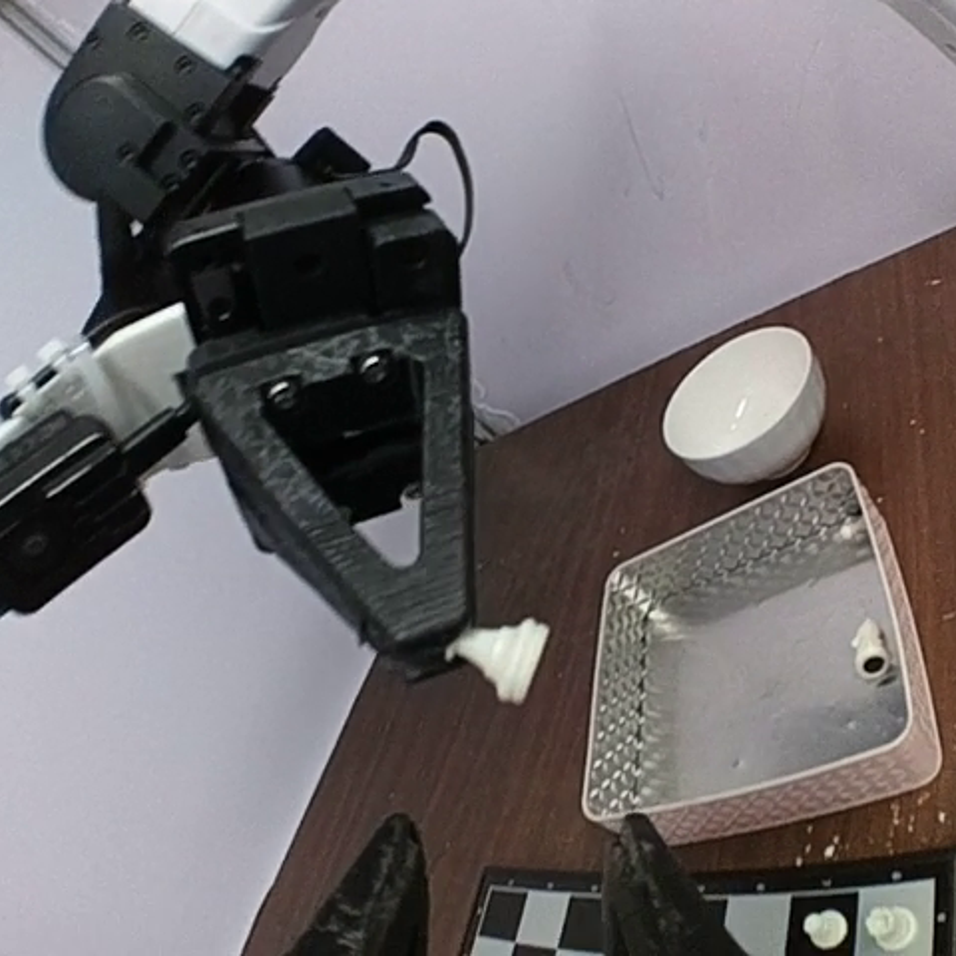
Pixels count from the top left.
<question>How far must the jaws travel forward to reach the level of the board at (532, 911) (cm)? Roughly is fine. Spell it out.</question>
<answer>Fourteen centimetres.</answer>
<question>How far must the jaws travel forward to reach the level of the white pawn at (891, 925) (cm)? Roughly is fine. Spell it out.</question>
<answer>Five centimetres.</answer>
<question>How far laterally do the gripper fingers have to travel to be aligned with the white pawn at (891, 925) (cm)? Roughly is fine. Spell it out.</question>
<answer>Right fifteen centimetres.</answer>
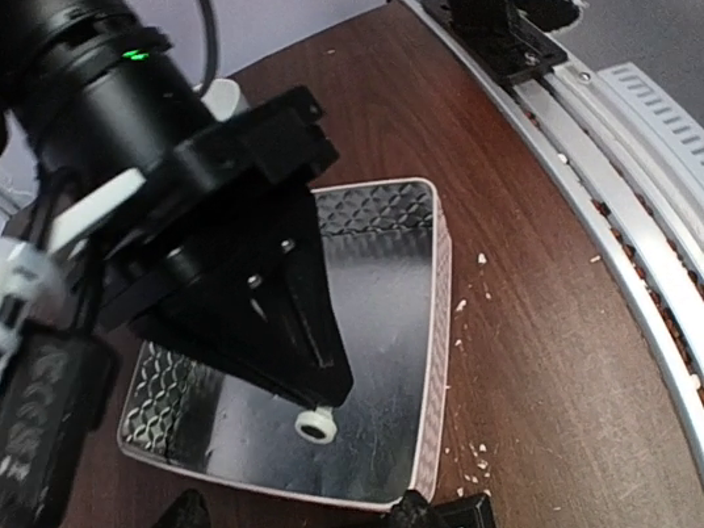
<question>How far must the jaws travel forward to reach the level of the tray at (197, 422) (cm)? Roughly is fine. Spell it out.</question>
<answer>Fifteen centimetres.</answer>
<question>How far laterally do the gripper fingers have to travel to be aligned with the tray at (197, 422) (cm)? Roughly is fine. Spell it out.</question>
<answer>Left seven centimetres.</answer>
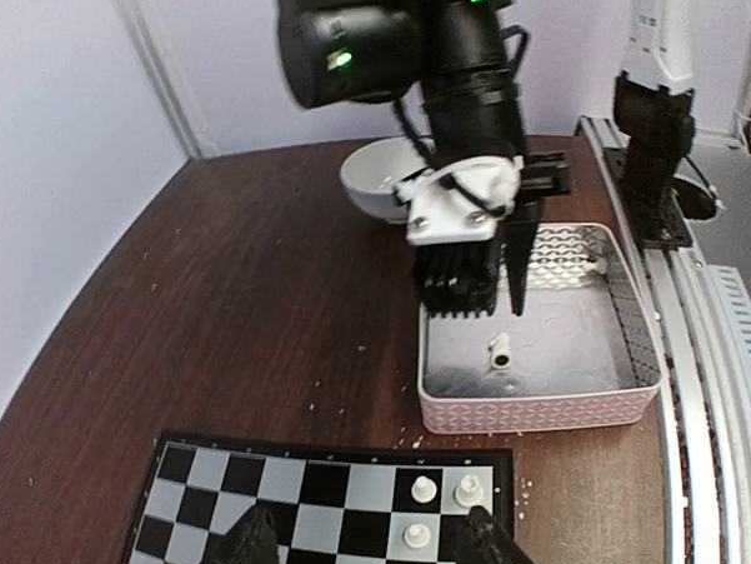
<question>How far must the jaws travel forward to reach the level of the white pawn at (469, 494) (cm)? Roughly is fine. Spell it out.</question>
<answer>Eleven centimetres.</answer>
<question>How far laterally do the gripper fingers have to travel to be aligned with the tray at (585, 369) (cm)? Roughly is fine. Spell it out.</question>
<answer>Right seventeen centimetres.</answer>
